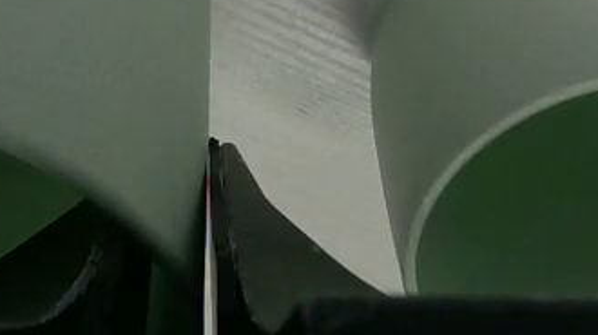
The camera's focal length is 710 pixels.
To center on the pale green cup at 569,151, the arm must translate right.
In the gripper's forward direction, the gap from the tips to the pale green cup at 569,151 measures 31 mm.
